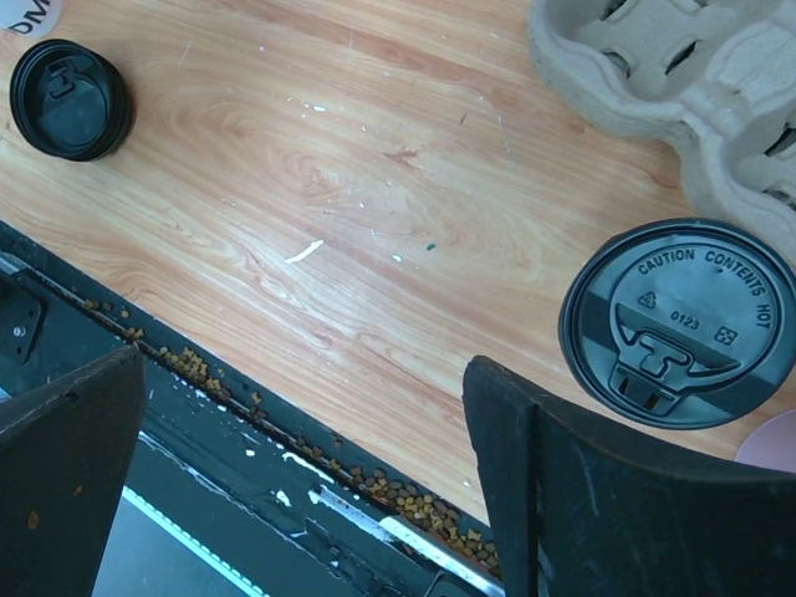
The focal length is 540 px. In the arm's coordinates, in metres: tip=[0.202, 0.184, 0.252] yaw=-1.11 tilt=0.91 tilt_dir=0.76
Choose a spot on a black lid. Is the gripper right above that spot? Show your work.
Black lid: at (683, 314)
Spot straight below the gripper: (439, 313)
Offset right in the picture ≈ 0.118 m
Offset up in the picture ≈ 0.007 m
Picture right, in the arm's axes = (cos(yaw), sin(yaw)) = (cos(-1.11), sin(-1.11)) = (0.445, -0.896)
Picture up, in the arm's axes = (-sin(yaw), cos(yaw)) = (0.896, 0.445)
Move = offset right × picture right + offset up × picture up = 0.118 × (0.445, -0.896) + 0.007 × (0.896, 0.445) = (0.059, -0.103) m
Target = tip + move = (0.202, 0.184) + (0.059, -0.103) = (0.261, 0.081) m
Distance to move = √(0.059² + (-0.103)²) = 0.119 m
Lined up (within 0.02 m)? 0.119 ≥ 0.02, so no
